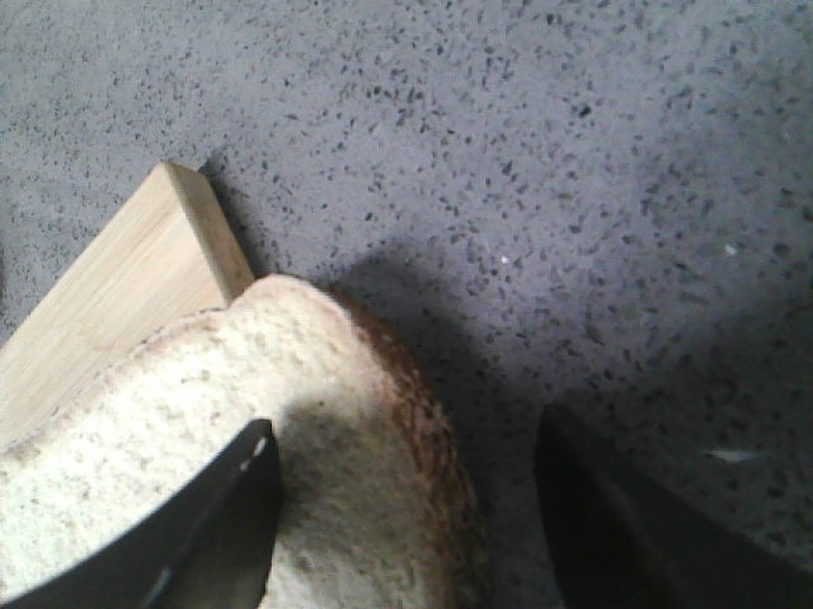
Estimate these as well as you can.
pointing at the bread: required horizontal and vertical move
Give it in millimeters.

Left 7 mm, then down 6 mm.

